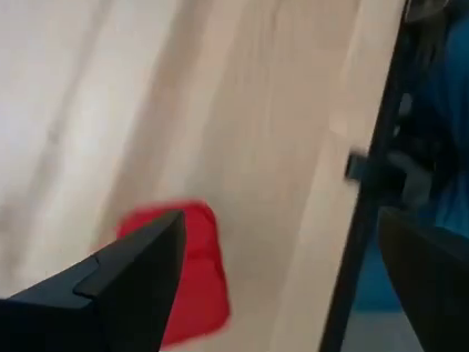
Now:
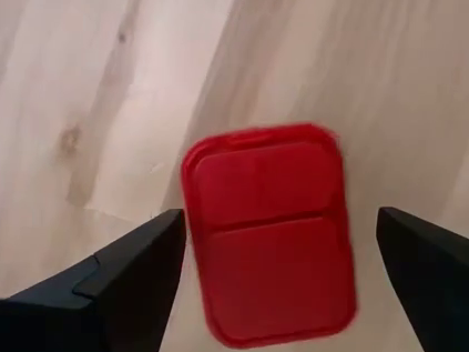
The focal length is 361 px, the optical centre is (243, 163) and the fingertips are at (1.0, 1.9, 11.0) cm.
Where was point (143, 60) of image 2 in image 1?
[73, 152]
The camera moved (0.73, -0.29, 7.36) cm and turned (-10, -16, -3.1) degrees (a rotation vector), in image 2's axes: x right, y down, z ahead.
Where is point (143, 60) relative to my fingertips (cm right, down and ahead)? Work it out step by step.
Match in image 1: (73, 152)
Lens distortion: small
Without the rotation = (73, 152) rotated by (10, 16, 3.1) degrees = (185, 85)
Parallax in x = 185 - 143 = 42 px
Pixels from centre = 185 - 243 = -58 px
Depth = (focal length · move right - pixels from centre · move ahead) / parallax = (361 · 0.73 - (-58) · 7.36) / 42 = (263.53 - (-426.88)) / 42 = 690.41 / 42 = 16.4 cm
Right of the camera = (x - centre x) · depth / focal length = (143 - 243) · 16.4 / 361 = -4.5 cm
Down from the camera = (y - centre y) · depth / focal length = (60 - 163) · 16.4 / 361 = -4.7 cm
Offset = (right, down, depth) - fingertips = (-4.5, -4.7, 16.4) - (1.0, 1.9, 11.0) = (-5.5, -6.6, 5.4) cm
If I closed now, would that point be between the fingertips? no
